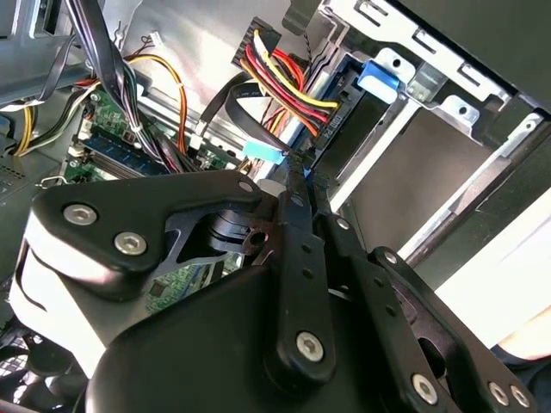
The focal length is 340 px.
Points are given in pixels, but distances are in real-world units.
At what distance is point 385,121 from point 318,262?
0.093 m

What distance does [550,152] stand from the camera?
0.442 ft

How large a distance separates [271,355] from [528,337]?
492 millimetres

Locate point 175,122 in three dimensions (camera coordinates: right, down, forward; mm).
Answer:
(-90, -75, 309)

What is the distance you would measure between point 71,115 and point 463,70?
11.90 inches

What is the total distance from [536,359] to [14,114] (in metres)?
0.649

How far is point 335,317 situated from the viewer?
0.272 feet

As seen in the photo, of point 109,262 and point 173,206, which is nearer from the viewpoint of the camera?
point 109,262

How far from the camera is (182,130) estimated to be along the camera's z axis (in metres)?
0.271

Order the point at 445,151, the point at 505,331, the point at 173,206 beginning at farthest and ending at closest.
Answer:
the point at 505,331 → the point at 445,151 → the point at 173,206

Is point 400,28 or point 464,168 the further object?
point 464,168

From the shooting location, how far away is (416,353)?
73 millimetres

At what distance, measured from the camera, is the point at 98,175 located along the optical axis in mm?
329

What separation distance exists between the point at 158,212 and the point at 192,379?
0.041 metres

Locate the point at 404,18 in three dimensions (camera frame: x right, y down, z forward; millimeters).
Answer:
(46, -66, 120)

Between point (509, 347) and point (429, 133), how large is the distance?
34.5 cm

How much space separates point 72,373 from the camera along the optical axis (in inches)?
12.27

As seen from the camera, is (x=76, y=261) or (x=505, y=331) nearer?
(x=76, y=261)

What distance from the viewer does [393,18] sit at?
12.0 centimetres

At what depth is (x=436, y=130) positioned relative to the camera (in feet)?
0.766

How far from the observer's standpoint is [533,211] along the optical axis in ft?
1.100

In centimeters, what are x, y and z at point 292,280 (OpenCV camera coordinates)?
(0.4, 1.7, 7.8)

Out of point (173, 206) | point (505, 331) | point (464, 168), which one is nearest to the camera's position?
point (173, 206)
